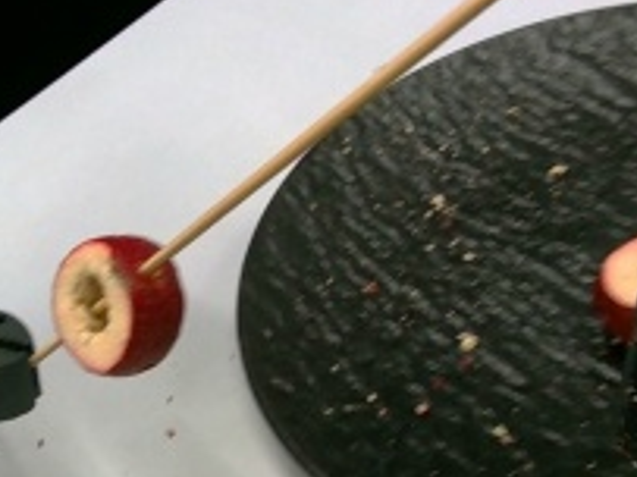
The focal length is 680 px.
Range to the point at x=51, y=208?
about 0.37 metres
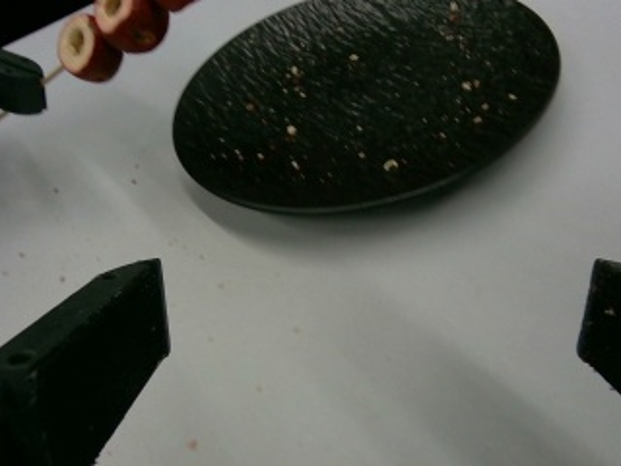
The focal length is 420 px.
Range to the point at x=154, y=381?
about 0.17 metres
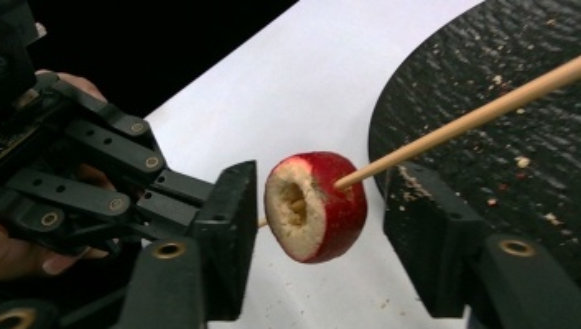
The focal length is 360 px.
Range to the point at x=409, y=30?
about 0.30 metres
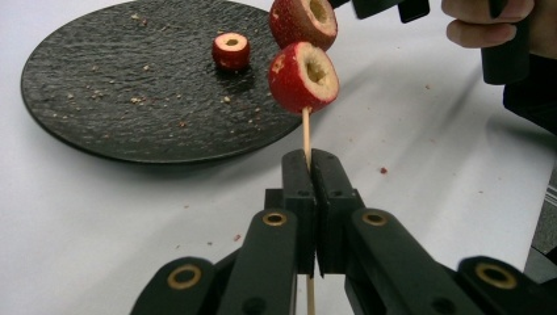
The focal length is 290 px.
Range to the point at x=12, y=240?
about 0.14 metres
